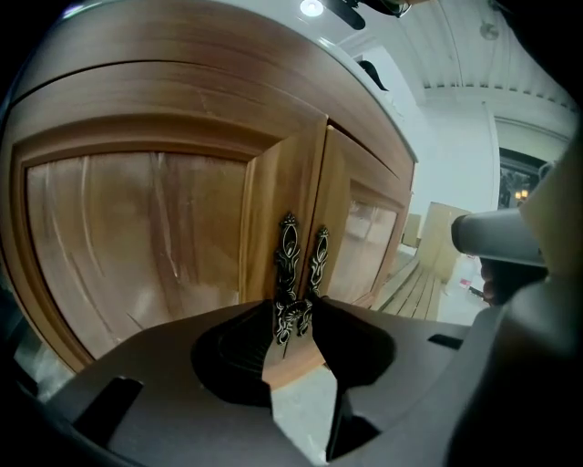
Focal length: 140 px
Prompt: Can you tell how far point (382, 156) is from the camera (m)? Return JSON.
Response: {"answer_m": 0.14}

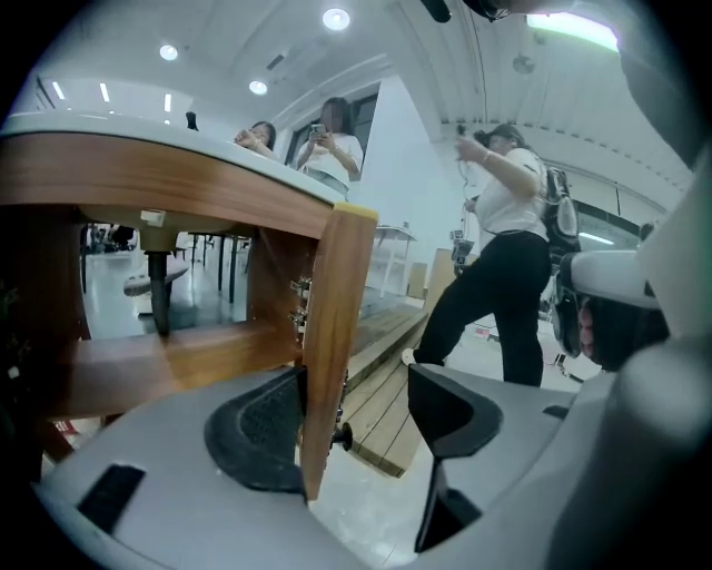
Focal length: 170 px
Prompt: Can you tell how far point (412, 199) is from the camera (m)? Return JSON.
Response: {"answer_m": 2.18}

